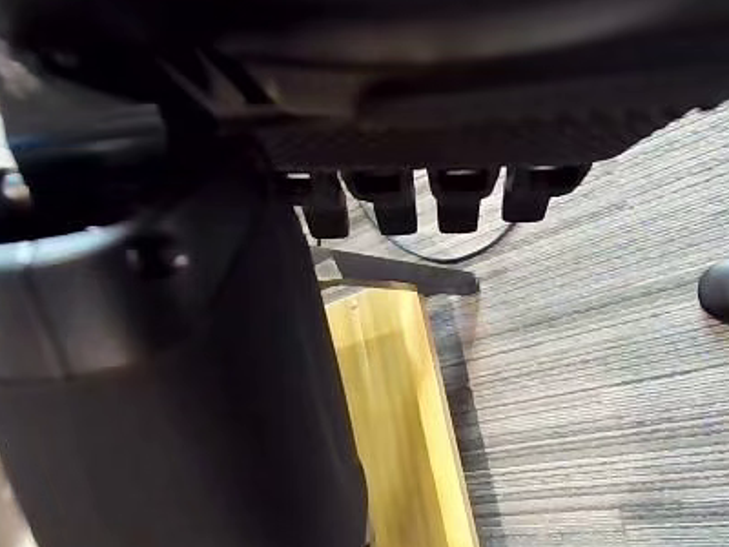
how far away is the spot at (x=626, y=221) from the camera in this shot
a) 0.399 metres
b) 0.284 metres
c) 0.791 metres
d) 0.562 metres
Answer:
d) 0.562 metres
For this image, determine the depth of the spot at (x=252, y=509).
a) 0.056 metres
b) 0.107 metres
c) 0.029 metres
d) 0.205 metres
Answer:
a) 0.056 metres
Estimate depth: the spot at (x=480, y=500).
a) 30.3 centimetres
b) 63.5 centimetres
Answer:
b) 63.5 centimetres
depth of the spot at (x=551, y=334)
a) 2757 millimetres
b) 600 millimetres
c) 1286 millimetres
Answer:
b) 600 millimetres
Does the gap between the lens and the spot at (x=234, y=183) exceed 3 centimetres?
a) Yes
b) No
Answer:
a) Yes
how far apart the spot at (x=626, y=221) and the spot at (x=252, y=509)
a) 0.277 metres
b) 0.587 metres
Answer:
b) 0.587 metres
